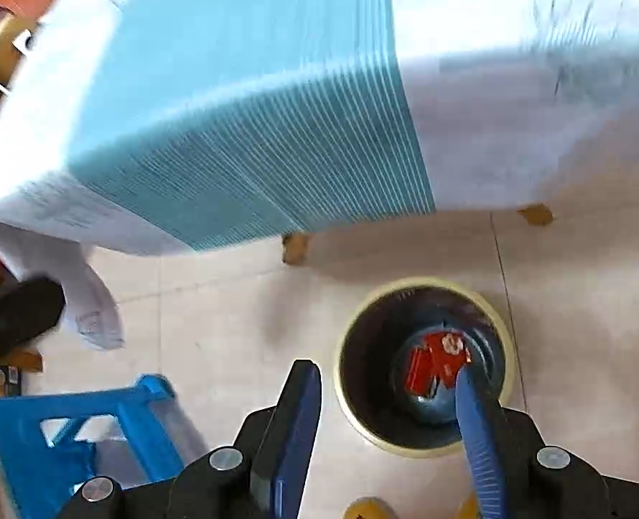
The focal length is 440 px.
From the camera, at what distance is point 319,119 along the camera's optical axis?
264 millimetres

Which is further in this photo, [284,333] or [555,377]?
[284,333]

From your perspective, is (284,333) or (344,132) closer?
(344,132)

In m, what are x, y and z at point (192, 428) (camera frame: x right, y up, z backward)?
(-0.347, -0.437, -1.072)

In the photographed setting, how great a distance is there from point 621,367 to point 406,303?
0.497 m

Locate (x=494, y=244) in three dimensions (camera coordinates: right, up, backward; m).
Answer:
(0.385, 0.034, -0.923)

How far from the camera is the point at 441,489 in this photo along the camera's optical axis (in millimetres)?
831

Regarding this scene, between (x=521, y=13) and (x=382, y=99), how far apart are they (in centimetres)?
10.1

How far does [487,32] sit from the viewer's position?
0.215 meters

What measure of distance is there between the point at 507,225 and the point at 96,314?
824 mm

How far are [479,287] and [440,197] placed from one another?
61.6cm

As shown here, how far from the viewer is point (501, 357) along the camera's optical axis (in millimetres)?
666

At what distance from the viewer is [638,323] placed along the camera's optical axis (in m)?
0.758

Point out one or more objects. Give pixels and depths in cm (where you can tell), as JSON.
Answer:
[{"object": "red wrapper", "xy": [435, 360], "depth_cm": 83.9}, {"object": "blue plastic stool", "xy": [80, 436]}]

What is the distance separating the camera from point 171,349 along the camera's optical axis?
114.8cm

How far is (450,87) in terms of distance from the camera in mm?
231

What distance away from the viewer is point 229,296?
44.19 inches

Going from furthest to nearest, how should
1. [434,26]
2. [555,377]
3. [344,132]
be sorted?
[555,377], [344,132], [434,26]
